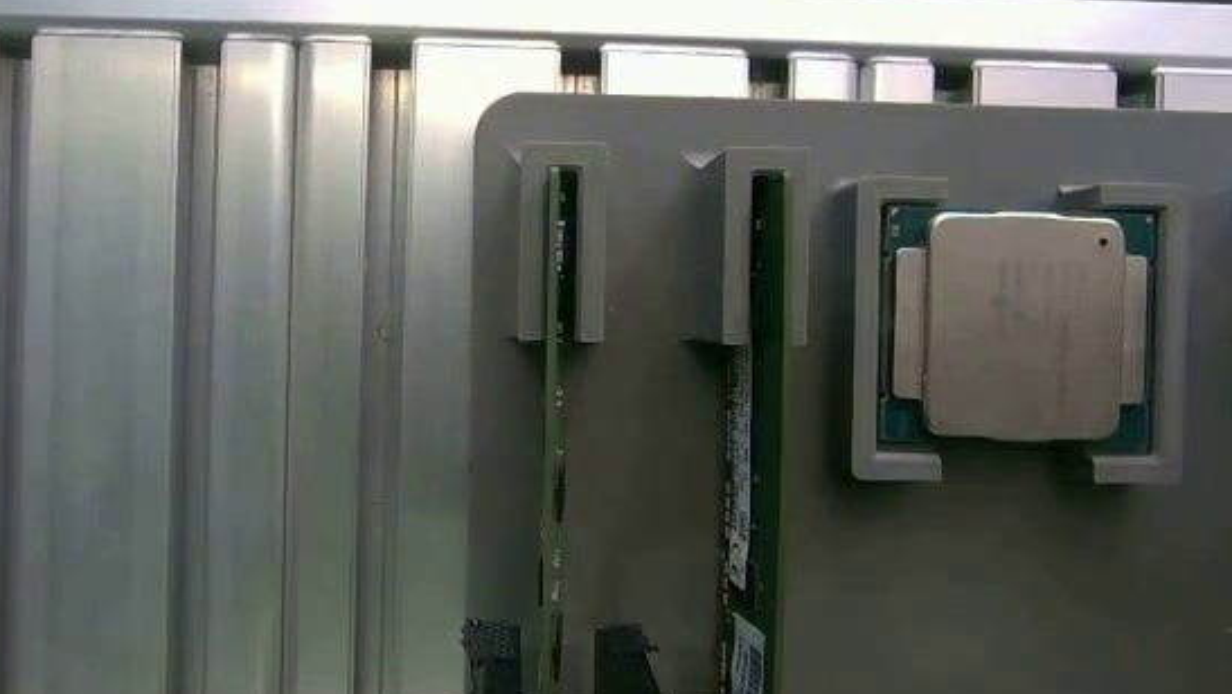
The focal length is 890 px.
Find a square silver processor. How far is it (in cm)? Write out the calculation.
Location: (1023, 287)
Endpoints: (1020, 441), (1027, 215)
Size in pixels = sqrt((1027 - 1020)**2 + (441 - 215)**2) = 226 px
Actual size ~ 4.3 cm
Distance = focal length * actual size / size in pixels = 890 * 4.3 / 226 = 16.9 cm
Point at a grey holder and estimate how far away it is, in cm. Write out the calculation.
Location: (724, 253)
Endpoints: (747, 147), (747, 343)
Size in pixels = 343 - 147 = 196 px
Actual size ~ 3.5 cm
Distance = focal length * actual size / size in pixels = 890 * 3.5 / 196 = 15.9 cm
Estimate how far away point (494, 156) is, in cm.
18.0
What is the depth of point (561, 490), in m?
0.171
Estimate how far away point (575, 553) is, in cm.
17.8
